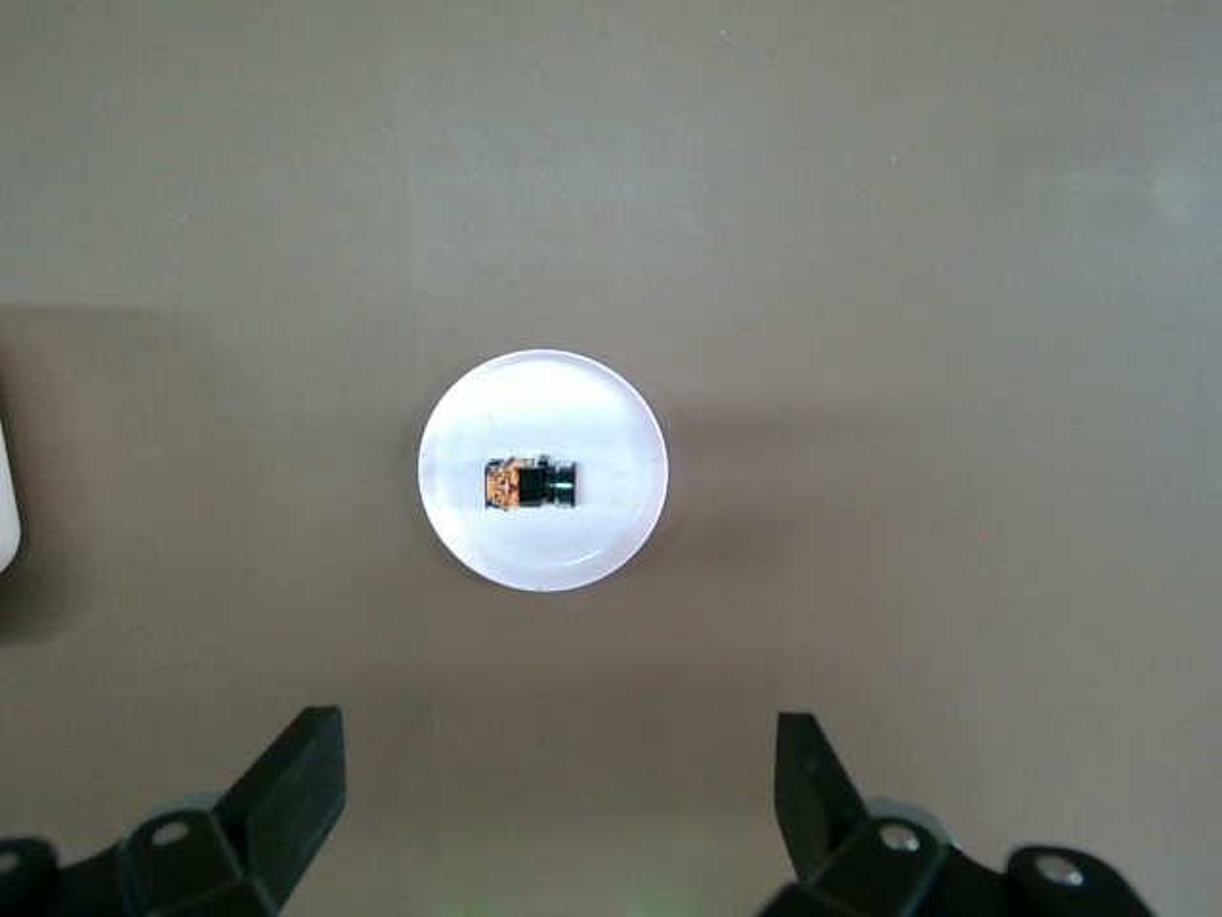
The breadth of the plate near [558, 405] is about 184 millimeters.
